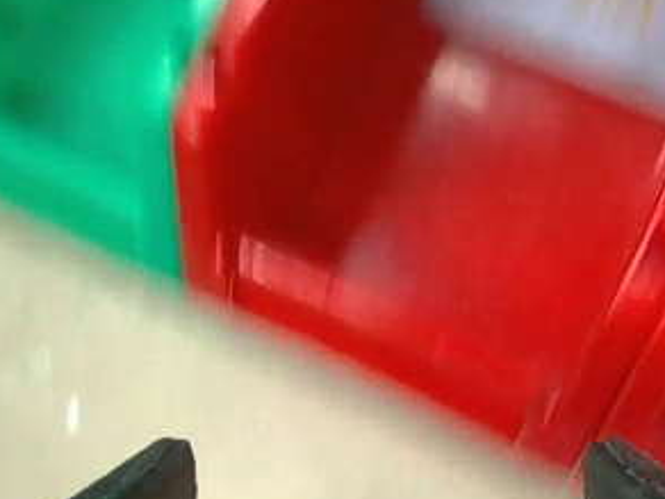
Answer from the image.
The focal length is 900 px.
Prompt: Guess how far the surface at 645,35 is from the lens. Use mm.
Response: approximately 268 mm

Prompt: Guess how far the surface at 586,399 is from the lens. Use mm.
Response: approximately 200 mm

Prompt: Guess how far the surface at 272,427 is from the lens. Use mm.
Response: approximately 282 mm

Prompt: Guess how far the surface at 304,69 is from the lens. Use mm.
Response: approximately 257 mm

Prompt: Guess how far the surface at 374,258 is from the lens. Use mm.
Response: approximately 281 mm

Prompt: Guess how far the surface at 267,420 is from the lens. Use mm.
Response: approximately 283 mm

